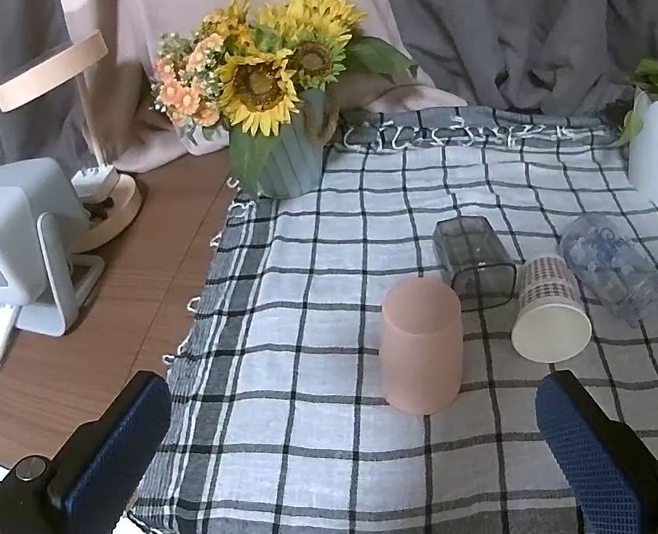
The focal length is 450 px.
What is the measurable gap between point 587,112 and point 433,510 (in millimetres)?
639

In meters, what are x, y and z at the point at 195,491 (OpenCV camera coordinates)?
(-0.115, 0.190, 0.333)

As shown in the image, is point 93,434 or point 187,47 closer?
point 93,434

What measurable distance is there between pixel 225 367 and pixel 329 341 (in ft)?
0.346

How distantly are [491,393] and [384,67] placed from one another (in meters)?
0.426

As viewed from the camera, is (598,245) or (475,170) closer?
(598,245)

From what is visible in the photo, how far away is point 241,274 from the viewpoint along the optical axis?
1.696 ft

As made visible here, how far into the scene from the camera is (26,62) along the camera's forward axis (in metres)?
0.600

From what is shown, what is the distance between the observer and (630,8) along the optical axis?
477 millimetres

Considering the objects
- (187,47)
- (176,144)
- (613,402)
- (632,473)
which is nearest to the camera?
(632,473)

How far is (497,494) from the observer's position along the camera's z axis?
29.7 centimetres

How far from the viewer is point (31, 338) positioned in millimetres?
492

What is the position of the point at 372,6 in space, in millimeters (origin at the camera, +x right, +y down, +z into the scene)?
(60, -378, 569)

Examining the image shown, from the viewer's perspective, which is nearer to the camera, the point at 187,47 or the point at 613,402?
the point at 613,402

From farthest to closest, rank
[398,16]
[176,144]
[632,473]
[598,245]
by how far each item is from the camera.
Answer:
[176,144]
[398,16]
[598,245]
[632,473]

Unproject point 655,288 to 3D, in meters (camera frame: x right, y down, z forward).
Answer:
(0.309, 0.024, 0.343)

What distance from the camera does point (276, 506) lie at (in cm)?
32.0

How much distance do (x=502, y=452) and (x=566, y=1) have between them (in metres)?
0.557

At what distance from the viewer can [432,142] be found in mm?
666

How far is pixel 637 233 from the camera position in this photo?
1.539ft

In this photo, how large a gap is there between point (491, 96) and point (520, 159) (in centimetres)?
11.7

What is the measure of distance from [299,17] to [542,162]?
16.00 inches

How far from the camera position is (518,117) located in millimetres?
640
